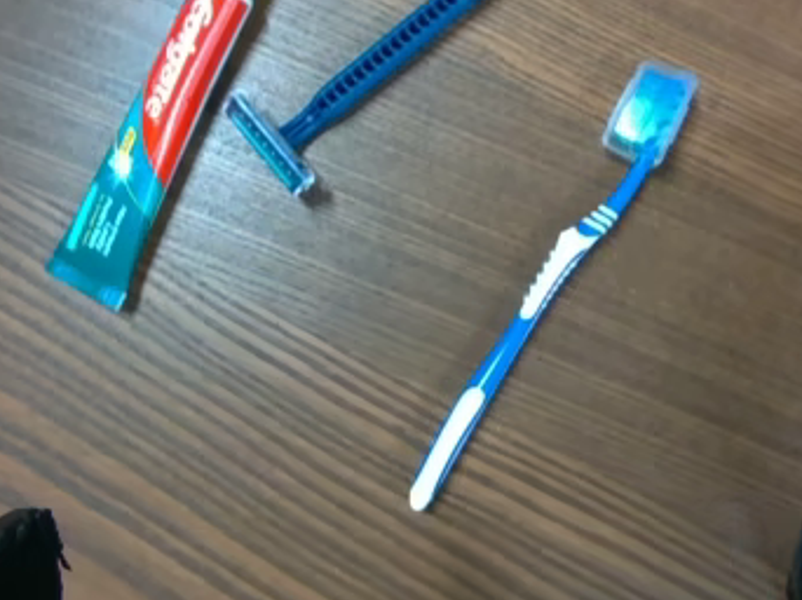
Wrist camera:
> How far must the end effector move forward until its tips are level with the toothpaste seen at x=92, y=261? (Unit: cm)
18.3 cm
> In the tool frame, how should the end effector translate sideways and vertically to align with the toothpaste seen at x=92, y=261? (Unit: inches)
Left by 4.9 in / down by 1.8 in
